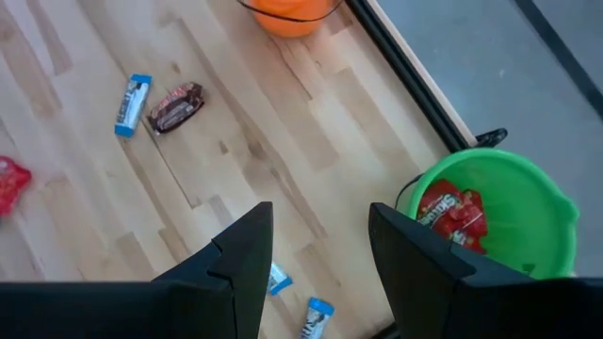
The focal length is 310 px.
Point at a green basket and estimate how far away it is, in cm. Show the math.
Position in the image: (532, 215)
Edge pixels: (431, 168), (575, 242)
Size in the image = √((575 − 431)² + (242 − 168)²) = 162 px
Physical size ≈ 15.6 cm
Depth = focal length × physical size ÷ size in the image = 310 × 15.6 ÷ 162 = 29.9 cm
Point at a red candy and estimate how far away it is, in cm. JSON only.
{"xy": [15, 175], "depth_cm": 42.5}
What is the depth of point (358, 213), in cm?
43.3
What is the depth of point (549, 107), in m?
1.306
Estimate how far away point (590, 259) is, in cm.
122.6
